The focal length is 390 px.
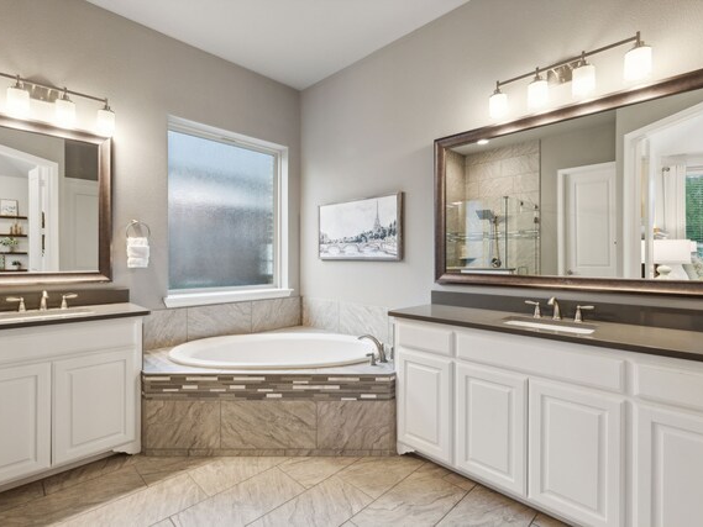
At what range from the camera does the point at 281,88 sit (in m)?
3.46

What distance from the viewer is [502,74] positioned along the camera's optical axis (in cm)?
230

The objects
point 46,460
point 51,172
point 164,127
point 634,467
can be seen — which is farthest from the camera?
point 164,127

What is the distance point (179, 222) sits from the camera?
2.98 metres

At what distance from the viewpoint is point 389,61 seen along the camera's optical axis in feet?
9.43

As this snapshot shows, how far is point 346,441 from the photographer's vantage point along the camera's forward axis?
88.1 inches

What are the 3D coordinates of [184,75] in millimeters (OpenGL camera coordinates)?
(-1234, 1387, -2843)

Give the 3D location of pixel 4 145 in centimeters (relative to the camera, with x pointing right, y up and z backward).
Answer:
(-193, 66, -212)

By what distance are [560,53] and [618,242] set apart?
1.04 m

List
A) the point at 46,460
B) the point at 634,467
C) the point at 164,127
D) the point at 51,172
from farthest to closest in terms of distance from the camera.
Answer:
the point at 164,127 → the point at 51,172 → the point at 46,460 → the point at 634,467

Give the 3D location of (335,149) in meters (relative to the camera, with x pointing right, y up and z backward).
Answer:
(-0.14, 0.96, -3.29)

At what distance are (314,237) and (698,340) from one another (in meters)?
2.64

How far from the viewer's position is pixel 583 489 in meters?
1.56

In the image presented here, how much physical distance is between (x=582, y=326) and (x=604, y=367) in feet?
1.34

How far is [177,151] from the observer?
9.74 ft

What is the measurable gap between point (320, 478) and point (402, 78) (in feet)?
8.61

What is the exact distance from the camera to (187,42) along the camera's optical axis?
283 centimetres

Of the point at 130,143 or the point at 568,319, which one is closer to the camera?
the point at 568,319

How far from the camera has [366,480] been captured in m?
2.01

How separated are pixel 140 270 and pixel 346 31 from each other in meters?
2.19

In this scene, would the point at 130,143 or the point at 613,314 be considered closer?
the point at 613,314

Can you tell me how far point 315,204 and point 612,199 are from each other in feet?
7.34

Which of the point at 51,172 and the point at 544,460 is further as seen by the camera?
the point at 51,172
